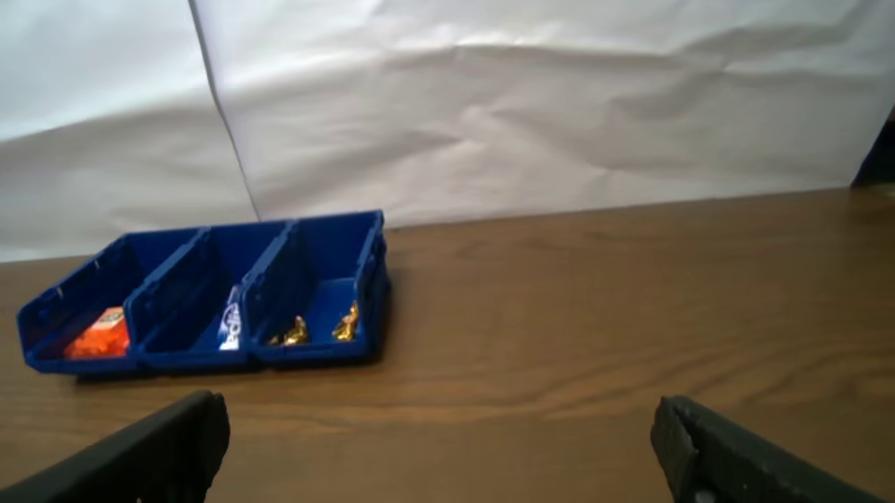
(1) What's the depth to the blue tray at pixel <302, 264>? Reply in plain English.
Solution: The blue tray at pixel <302, 264> sits about 476 millimeters away.
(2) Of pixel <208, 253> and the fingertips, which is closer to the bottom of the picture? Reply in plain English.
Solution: The fingertips are closer to the bottom edge than pixel <208, 253>.
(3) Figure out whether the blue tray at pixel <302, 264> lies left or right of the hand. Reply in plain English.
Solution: The blue tray at pixel <302, 264>? left.
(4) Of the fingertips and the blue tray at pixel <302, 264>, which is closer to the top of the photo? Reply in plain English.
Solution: The blue tray at pixel <302, 264> is closer to the top edge than the fingertips.
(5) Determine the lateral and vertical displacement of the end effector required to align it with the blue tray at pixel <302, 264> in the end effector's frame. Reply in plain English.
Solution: To center the blue tray at pixel <302, 264> on the tool axis, the gripper moves 154 millimeters left and 160 millimeters down.
